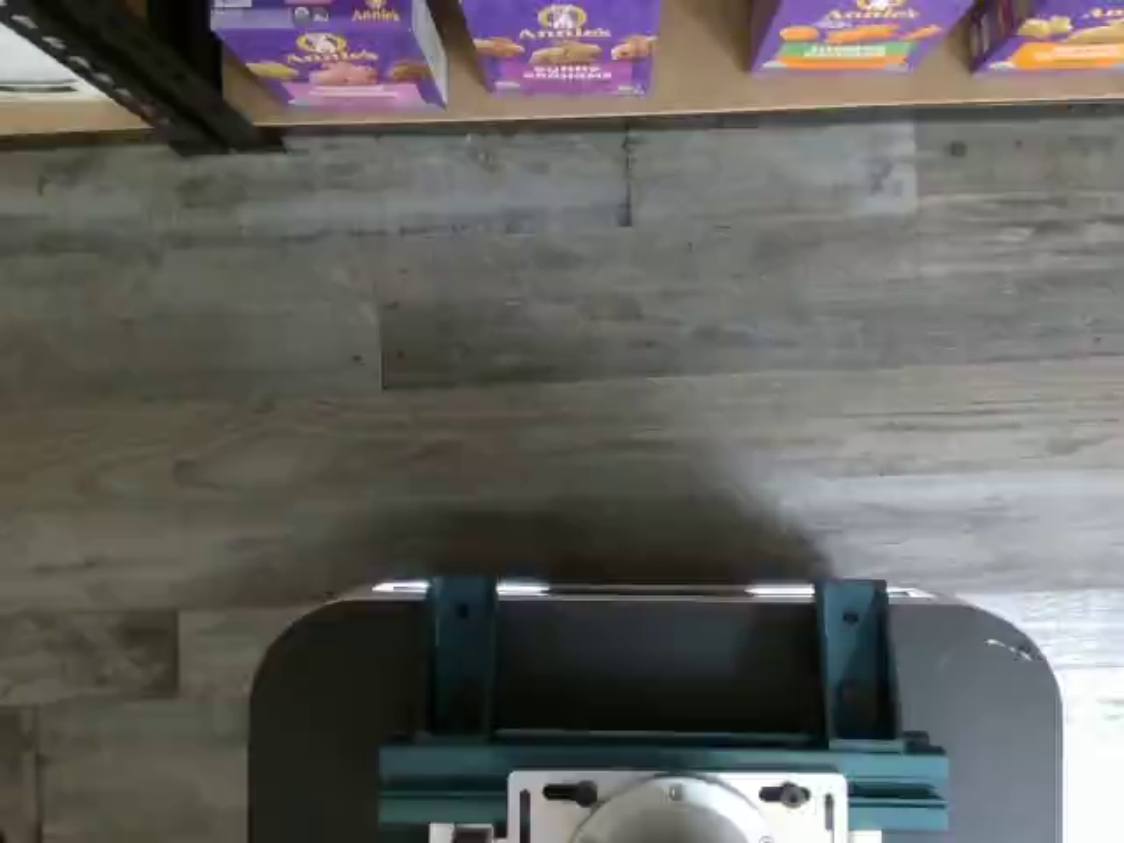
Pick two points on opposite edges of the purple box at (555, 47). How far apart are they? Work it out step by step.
Actual size ≈ 13.4 cm
Endpoints: (476, 47), (654, 47)
Size in the image = 654 - 476 = 178 px
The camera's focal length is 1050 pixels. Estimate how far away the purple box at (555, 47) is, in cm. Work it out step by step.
Depth = focal length · actual size / size in the image = 1050 · 13.4 / 178 = 79.0 cm
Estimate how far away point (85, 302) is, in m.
1.00
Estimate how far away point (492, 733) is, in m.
0.62
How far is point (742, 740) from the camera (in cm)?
61.0
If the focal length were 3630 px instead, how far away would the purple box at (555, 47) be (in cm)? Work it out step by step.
Depth = focal length · actual size / size in the image = 3630 · 13.4 / 178 = 273.3 cm
